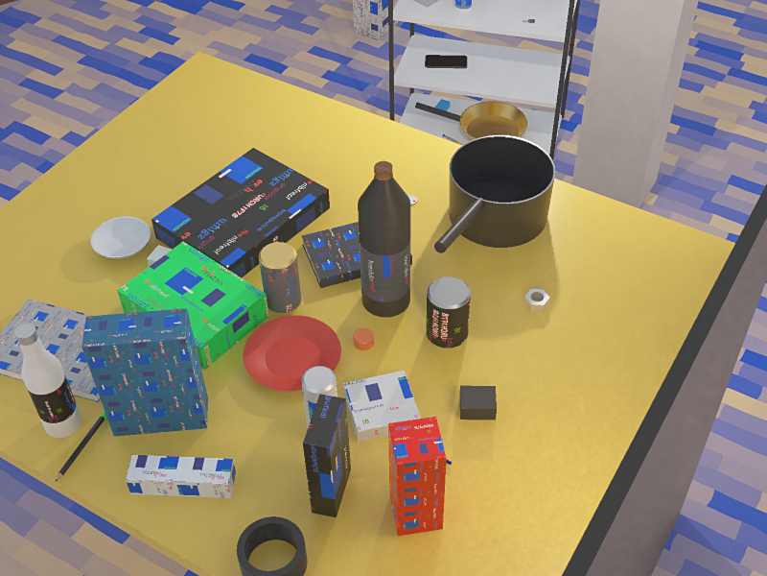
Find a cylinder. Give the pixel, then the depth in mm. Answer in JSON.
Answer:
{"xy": [363, 339], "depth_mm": 1755}

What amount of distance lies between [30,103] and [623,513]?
130.20 inches

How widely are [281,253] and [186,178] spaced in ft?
1.430

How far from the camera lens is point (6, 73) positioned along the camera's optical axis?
156.18 inches

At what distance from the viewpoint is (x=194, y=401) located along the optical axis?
63.06 inches

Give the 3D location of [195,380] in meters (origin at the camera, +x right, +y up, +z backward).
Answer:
(-0.290, -0.143, -1.564)

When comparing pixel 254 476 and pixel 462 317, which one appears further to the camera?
pixel 462 317

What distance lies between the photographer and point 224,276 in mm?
1809

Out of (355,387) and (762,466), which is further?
(762,466)

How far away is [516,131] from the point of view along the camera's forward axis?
11.928 ft

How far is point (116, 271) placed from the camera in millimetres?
1908

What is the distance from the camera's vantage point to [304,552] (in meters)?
1.451

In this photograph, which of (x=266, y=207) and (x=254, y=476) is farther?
(x=266, y=207)

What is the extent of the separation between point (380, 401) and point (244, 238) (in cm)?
44.4

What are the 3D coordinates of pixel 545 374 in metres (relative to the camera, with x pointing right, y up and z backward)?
(0.274, -0.147, -1.721)

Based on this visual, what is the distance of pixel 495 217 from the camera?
1.877m

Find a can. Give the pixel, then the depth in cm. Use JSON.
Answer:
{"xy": [448, 312], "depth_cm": 169.2}

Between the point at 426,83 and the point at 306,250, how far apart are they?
1.645m

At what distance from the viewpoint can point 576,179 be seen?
341.0 centimetres
